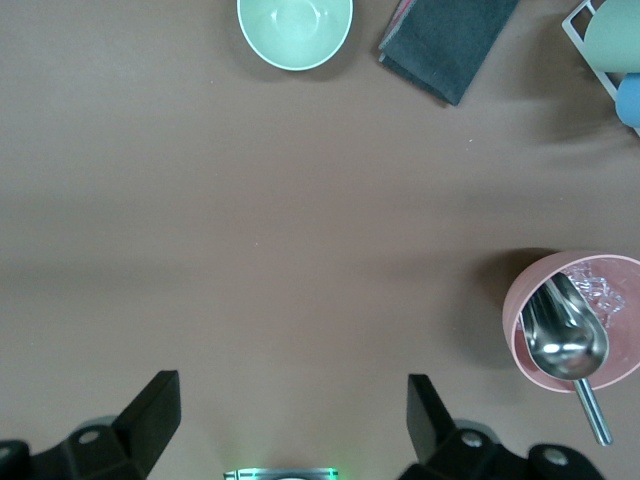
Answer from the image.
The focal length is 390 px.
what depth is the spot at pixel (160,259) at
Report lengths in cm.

53.3

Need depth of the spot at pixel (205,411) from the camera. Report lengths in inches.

24.2

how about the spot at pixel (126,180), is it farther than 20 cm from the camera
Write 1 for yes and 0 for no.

1

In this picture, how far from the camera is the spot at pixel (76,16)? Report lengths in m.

0.439

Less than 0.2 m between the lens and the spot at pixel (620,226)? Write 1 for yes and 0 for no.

0

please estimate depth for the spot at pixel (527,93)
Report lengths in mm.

480

